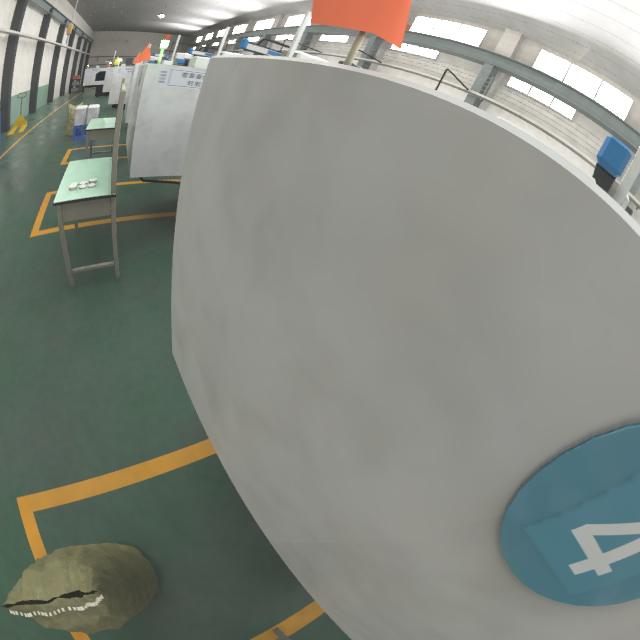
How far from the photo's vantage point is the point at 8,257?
5.083 ft

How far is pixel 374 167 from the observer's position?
18.5 cm

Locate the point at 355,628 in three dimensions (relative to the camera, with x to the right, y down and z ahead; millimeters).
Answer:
(91, 790, 412)

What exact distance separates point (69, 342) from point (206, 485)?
1.396 metres

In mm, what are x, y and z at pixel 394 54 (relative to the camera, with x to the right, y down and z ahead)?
(2163, -7709, 5480)

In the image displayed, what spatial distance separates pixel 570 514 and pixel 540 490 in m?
0.033

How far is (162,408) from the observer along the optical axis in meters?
1.520

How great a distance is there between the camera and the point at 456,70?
4.119 m

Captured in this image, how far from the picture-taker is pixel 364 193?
0.651 ft

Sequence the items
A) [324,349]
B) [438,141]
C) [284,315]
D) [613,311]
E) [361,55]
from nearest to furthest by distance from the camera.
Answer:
[613,311], [438,141], [324,349], [284,315], [361,55]

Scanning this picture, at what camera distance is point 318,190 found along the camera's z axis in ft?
0.768

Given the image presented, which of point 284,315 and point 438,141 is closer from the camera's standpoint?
point 438,141

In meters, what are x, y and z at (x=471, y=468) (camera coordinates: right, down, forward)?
(0.112, 0.110, 0.170)

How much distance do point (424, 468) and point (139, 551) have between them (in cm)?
155.9

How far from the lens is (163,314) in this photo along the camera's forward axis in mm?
2000

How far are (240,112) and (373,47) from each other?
9.146 metres

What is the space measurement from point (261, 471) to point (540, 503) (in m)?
0.500

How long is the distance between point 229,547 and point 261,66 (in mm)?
1801

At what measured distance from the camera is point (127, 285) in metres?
2.030

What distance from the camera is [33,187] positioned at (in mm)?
2318

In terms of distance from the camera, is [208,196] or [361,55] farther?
[361,55]

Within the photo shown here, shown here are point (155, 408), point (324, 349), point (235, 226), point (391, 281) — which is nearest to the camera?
point (391, 281)

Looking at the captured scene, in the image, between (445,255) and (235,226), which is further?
(235,226)
